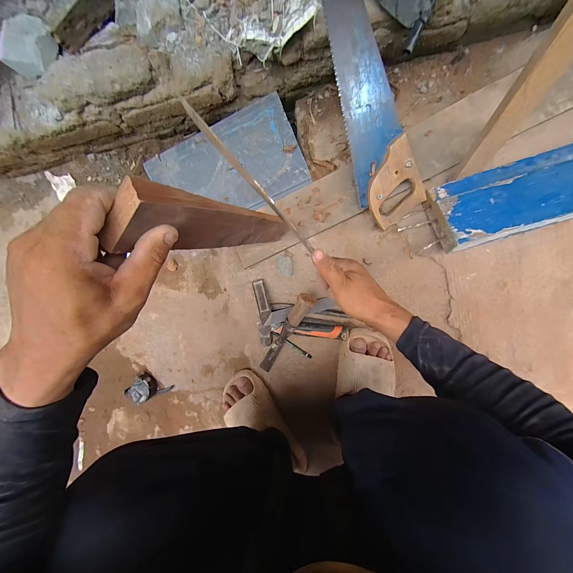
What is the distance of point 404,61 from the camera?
0.506m

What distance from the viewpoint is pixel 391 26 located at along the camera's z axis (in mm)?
416

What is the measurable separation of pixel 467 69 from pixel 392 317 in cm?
58.3

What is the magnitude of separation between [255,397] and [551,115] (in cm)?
87.1

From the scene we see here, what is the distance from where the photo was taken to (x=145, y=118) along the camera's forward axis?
51.8 cm

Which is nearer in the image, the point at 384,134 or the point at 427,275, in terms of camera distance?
the point at 384,134

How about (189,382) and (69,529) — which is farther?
(189,382)

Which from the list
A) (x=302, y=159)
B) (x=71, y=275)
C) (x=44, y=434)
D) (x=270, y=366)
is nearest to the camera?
(x=71, y=275)

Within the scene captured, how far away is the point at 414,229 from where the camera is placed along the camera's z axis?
541mm

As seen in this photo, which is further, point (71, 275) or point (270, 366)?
point (270, 366)

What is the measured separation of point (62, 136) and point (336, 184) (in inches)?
24.19

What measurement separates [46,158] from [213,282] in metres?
0.507

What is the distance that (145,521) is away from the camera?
25.0cm

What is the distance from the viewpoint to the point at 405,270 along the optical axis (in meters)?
0.560

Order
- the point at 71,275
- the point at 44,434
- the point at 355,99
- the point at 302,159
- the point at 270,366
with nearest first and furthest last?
the point at 71,275, the point at 44,434, the point at 355,99, the point at 302,159, the point at 270,366

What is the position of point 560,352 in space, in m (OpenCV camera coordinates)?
(0.621, 0.150, 0.545)

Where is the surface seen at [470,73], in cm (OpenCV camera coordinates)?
(38.8, -44.9, 50.6)

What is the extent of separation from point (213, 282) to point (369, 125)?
485 millimetres

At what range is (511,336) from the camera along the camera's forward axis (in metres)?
0.550

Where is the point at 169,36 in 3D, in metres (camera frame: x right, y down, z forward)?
(-0.214, -0.457, 0.440)

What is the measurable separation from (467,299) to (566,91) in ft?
1.440

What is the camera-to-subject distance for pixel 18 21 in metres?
0.457

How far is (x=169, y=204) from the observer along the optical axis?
186 millimetres
